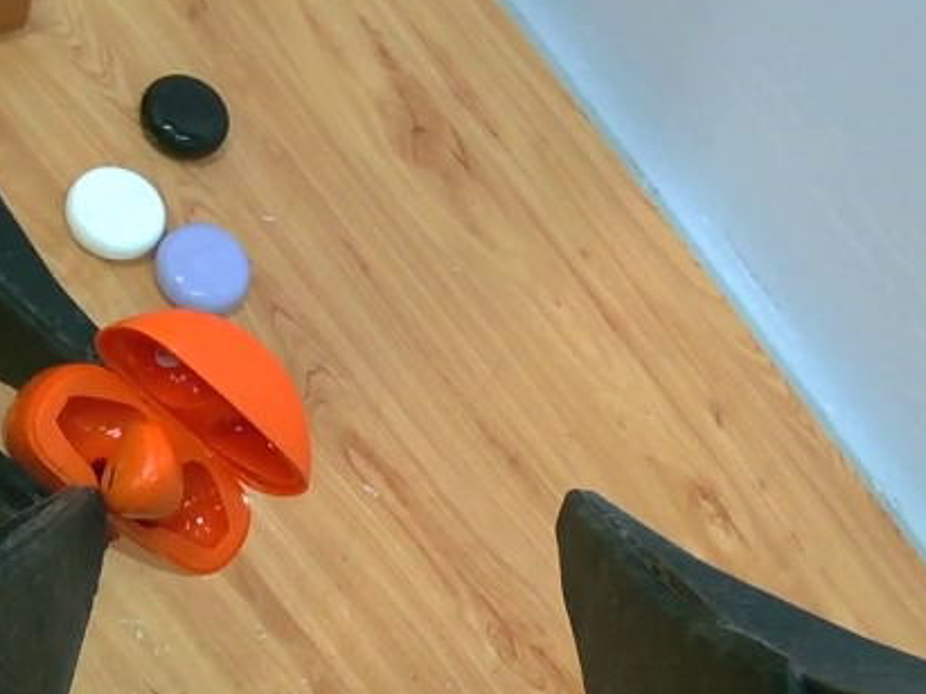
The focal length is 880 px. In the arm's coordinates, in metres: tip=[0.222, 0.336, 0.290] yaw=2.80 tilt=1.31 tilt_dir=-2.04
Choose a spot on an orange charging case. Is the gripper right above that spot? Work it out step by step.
Orange charging case: pixel (190, 408)
Where the gripper would land: (63, 673)
Error right in the picture ≈ -0.023 m (measured in the arm's xy plane; from this camera angle, the point appears right of the landing spot)
Error up in the picture ≈ 0.019 m
Picture right, in the arm's axes = (cos(yaw), sin(yaw)) = (cos(2.80), sin(2.80)) = (-0.942, 0.335)
Picture up, in the arm's axes = (-sin(yaw), cos(yaw)) = (-0.335, -0.942)
Move = error right × picture right + error up × picture up = -0.023 × (-0.942, 0.335) + 0.019 × (-0.335, -0.942) = (0.015, -0.026) m
New position = tip + move = (0.222, 0.336) + (0.015, -0.026) = (0.237, 0.310) m
Length of the move = √(0.015² + (-0.026)²) = 0.030 m
Lined up (within 0.02 m)? 0.030 ≥ 0.02, so no
